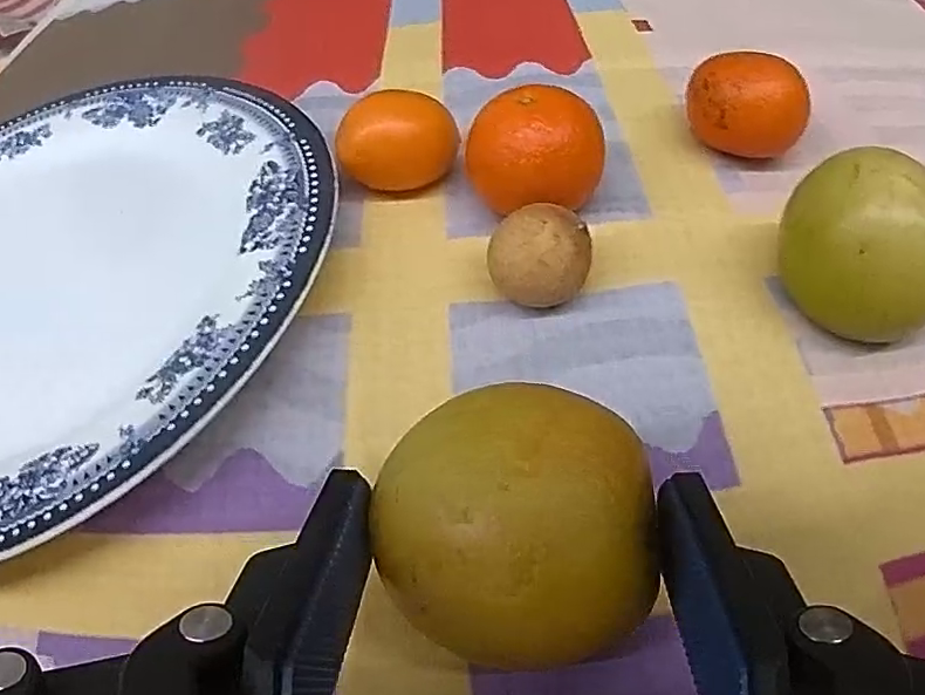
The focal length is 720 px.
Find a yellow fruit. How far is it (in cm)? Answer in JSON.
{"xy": [512, 505], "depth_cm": 10.3}
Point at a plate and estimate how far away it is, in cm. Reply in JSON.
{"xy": [56, 305], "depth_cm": 18.3}
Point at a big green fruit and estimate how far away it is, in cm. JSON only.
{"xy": [870, 225], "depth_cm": 15.0}
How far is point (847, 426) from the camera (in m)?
0.15
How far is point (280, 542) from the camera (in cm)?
13.9
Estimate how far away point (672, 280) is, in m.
0.19
